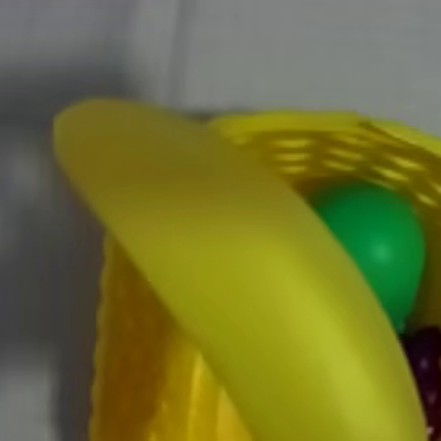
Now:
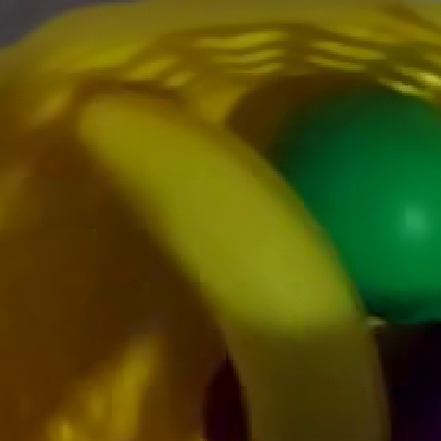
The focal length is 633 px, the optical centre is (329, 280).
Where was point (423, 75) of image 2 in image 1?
[386, 171]
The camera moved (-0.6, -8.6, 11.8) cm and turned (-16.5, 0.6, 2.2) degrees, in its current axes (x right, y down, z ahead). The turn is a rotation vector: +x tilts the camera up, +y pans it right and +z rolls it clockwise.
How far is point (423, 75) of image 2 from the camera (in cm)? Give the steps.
Same point in image 1: (386, 171)
Lens distortion: too large to triangulate
Depth ≈ 16.4 cm
